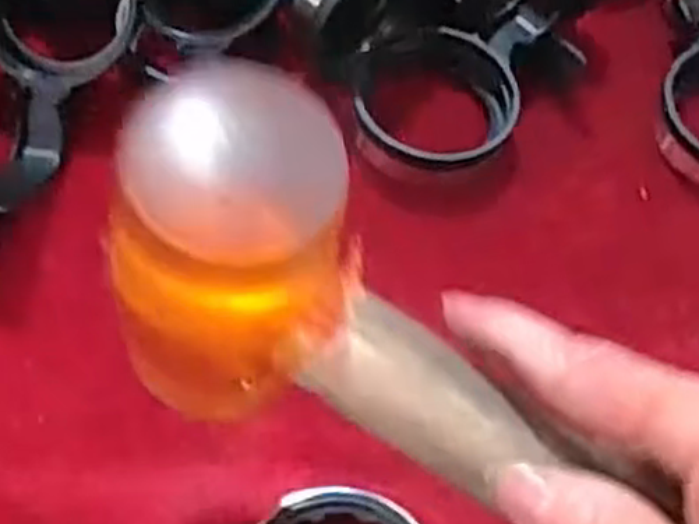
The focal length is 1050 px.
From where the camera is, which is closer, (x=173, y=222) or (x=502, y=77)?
(x=173, y=222)

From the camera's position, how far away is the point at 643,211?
471mm

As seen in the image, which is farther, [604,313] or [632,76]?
[632,76]

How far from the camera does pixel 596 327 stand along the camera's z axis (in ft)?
1.481

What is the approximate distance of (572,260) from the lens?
46.0 centimetres

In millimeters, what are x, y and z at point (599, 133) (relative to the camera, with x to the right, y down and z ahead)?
(114, -59, 486)

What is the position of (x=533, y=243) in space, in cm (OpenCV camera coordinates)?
(8.0, -0.8, 46.4)

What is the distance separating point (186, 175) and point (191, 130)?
1.1cm

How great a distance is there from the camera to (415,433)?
10.04 inches

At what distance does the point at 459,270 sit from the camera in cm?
46.4

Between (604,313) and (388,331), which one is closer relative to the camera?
(388,331)

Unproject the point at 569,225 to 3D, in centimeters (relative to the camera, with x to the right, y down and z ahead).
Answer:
(9.6, -1.6, 46.6)

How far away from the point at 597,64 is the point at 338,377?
29.5cm

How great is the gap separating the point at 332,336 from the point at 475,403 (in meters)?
0.038

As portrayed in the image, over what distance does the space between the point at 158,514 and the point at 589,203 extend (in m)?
0.230

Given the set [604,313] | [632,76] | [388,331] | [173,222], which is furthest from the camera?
[632,76]

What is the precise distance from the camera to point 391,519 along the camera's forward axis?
14.51 inches

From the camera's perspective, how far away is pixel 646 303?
452 mm

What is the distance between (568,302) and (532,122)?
85 mm

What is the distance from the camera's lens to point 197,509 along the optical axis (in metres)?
0.372

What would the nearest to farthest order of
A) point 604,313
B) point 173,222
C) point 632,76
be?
point 173,222
point 604,313
point 632,76

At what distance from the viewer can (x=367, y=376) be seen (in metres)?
0.258

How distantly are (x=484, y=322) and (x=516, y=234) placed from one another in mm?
211
